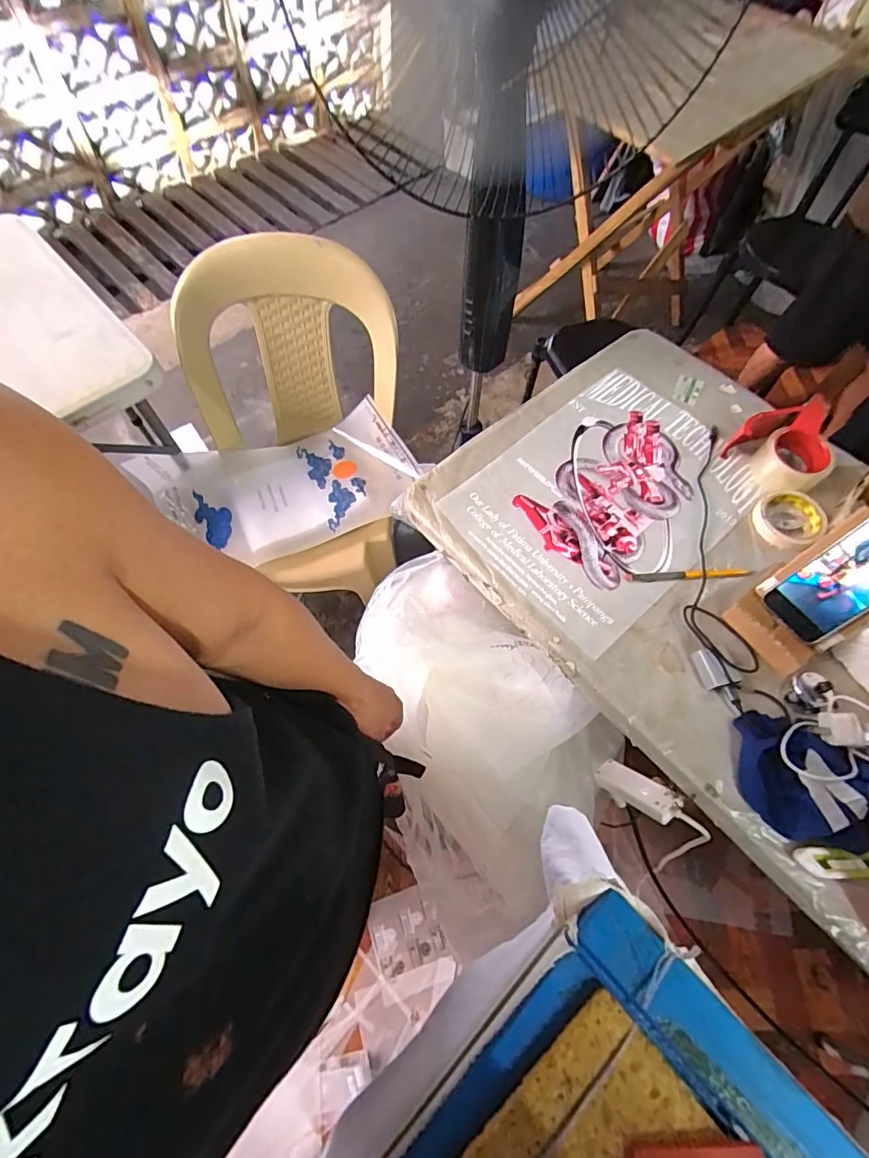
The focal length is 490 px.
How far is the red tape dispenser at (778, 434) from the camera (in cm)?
74.5
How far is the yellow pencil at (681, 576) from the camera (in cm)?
68.5
